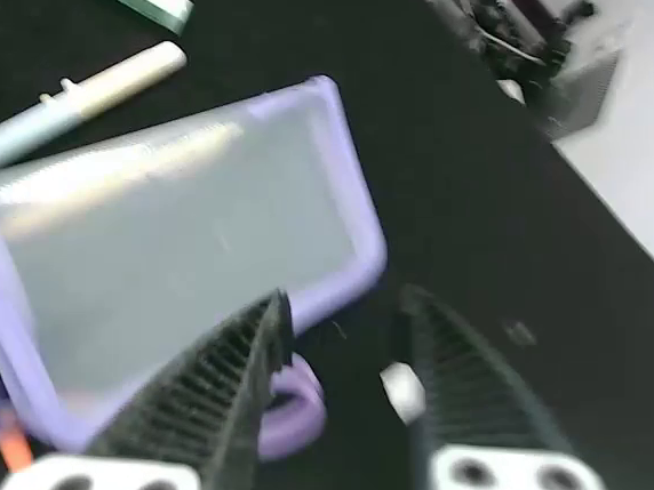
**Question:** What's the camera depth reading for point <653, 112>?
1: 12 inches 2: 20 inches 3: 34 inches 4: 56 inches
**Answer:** 3

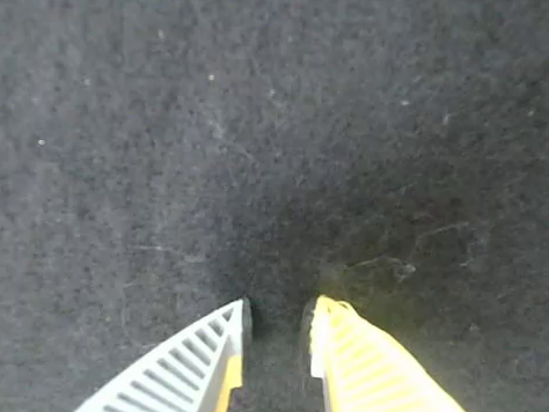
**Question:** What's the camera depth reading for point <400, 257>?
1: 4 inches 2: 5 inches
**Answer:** 2

